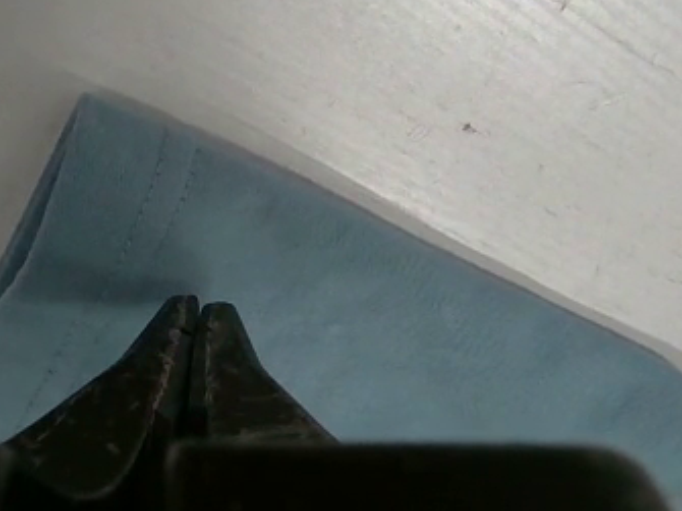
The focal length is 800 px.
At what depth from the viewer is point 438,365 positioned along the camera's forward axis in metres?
0.191

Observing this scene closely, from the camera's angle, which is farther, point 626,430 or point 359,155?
point 626,430

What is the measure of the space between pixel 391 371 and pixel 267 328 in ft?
0.104

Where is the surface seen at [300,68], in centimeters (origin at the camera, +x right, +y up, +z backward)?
(-0.8, 3.7, -15.5)

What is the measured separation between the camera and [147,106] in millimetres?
154

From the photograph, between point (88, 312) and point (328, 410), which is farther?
point (328, 410)

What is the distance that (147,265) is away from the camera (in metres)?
0.167

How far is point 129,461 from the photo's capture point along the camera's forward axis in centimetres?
7.4

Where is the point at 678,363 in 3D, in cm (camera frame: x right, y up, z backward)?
(8.1, -2.6, -20.7)

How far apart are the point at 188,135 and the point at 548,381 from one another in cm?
10.4

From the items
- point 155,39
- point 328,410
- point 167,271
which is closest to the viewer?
point 155,39

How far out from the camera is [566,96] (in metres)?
0.168

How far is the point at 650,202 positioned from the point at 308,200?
0.248 ft

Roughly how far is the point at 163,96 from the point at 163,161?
13 mm

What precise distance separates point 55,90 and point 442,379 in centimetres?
10.9

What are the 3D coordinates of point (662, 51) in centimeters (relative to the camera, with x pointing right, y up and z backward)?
(6.3, 4.1, -16.7)

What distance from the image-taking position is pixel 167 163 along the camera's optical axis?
0.515 ft

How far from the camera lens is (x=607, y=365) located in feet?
0.653

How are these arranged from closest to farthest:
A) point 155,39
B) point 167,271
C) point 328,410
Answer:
point 155,39 → point 167,271 → point 328,410

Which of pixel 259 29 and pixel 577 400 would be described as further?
pixel 577 400

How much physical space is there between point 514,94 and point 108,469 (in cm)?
12.1

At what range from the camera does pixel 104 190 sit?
158 mm

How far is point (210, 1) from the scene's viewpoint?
14.6cm
